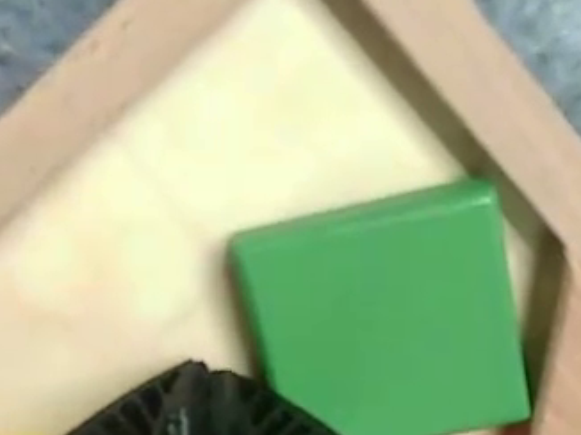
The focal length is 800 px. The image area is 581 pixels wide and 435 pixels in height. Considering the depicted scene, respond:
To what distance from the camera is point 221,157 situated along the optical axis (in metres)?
0.107

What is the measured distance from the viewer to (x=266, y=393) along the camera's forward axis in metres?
0.109

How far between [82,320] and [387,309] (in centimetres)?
4.3

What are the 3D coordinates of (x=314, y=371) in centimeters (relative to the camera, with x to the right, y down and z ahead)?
(0.3, 2.1, 11.0)

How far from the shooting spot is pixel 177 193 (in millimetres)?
108

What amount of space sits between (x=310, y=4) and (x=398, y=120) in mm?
19

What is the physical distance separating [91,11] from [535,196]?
0.062 m

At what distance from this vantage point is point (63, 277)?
4.35 inches

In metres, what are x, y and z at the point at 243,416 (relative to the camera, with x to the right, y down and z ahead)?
(-0.006, 0.027, 0.107)

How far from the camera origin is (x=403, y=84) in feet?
0.342

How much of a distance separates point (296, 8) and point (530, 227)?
4.2 centimetres

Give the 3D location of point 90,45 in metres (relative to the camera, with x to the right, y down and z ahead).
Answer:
(-0.024, -0.021, 0.097)

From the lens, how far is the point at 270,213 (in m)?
0.110

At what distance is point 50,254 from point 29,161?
0.015 meters

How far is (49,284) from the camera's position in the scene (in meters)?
0.111

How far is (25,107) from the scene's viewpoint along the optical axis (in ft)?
0.323

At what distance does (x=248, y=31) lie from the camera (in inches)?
4.02

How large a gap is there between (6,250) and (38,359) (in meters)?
0.017
